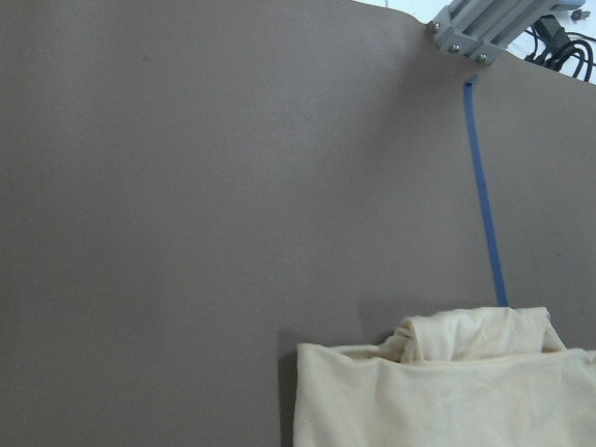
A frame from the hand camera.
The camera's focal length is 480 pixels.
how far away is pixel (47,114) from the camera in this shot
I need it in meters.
About 0.268m.
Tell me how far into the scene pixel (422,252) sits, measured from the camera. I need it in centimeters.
Pixel (422,252) sits about 37.0cm away.
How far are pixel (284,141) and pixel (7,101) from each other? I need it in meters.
I'd say 0.170m.
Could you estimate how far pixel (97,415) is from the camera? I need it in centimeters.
Close to 23.7cm.
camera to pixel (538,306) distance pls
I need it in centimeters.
About 41.5cm from the camera.
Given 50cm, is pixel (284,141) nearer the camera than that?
Yes
